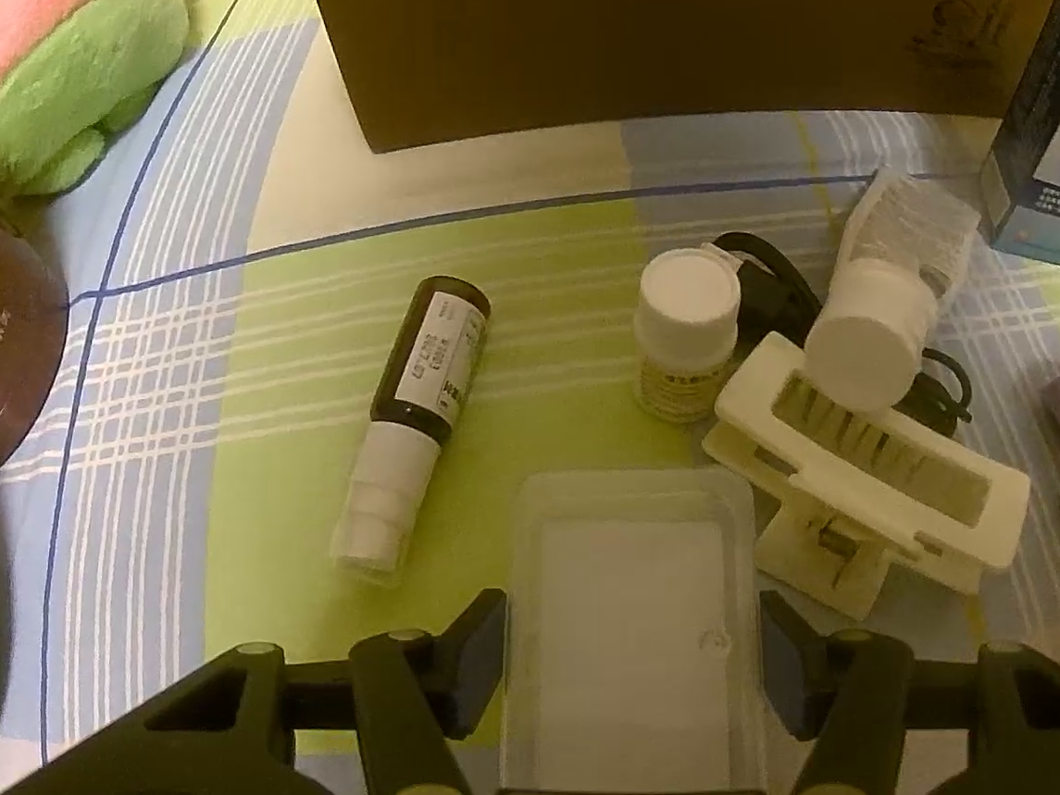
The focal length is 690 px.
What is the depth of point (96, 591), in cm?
16.9
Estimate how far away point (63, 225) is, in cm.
23.3
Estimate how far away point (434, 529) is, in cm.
18.4
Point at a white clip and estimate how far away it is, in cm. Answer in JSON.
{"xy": [873, 490], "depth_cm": 16.0}
